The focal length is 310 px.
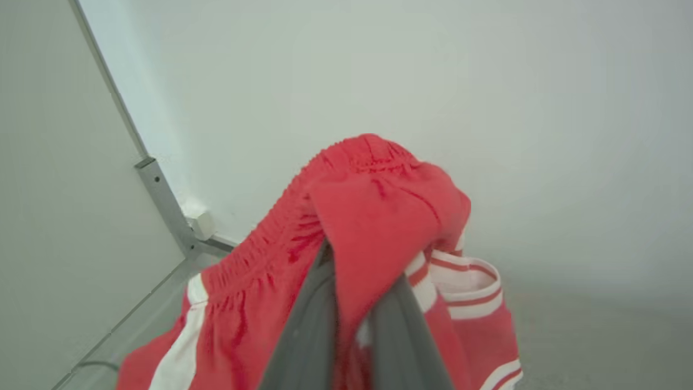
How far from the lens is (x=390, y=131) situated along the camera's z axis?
0.490 metres

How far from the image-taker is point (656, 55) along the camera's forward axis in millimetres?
318

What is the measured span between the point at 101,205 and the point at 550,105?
0.883m

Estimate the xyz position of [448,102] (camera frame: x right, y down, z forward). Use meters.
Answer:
(0.145, -0.130, 0.433)

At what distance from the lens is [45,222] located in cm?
58.5

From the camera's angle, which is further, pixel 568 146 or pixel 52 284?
pixel 52 284

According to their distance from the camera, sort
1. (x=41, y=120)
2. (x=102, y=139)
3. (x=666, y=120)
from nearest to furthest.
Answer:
(x=666, y=120)
(x=41, y=120)
(x=102, y=139)

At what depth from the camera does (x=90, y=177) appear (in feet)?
2.149

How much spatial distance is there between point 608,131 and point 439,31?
24.9 centimetres

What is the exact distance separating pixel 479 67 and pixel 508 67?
34mm

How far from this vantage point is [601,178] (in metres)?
0.397

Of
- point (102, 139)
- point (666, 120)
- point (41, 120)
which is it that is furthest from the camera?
point (102, 139)

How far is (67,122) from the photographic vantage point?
0.596 m

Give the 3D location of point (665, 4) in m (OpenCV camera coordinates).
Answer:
(0.330, -0.199, 0.296)

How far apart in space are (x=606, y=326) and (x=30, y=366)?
1011mm

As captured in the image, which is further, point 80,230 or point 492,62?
point 80,230

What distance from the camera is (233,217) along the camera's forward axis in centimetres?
77.4

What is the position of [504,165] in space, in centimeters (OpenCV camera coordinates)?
(23.2, -4.4, 44.3)

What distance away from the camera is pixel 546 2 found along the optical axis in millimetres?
338

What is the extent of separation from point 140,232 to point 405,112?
2.395 ft

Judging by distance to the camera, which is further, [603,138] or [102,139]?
[102,139]

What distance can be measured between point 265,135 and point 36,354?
0.661 m

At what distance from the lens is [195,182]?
0.765 metres
